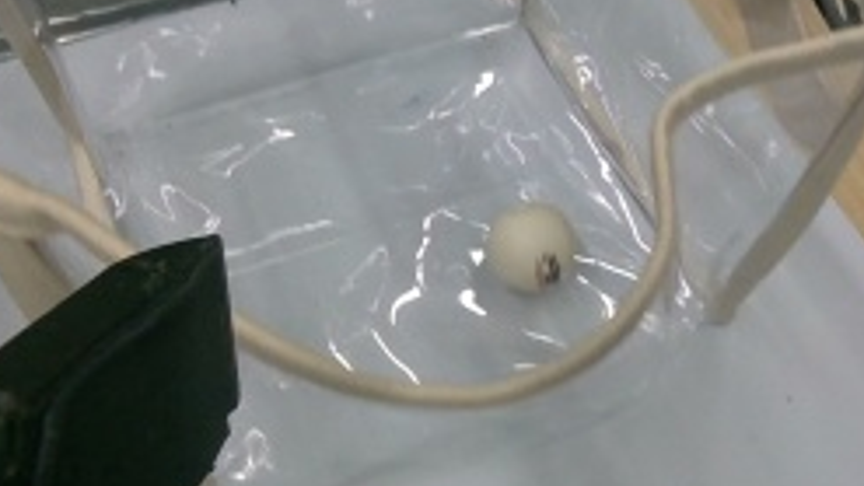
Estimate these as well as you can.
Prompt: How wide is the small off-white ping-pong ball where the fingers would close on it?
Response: About 0.040 meters

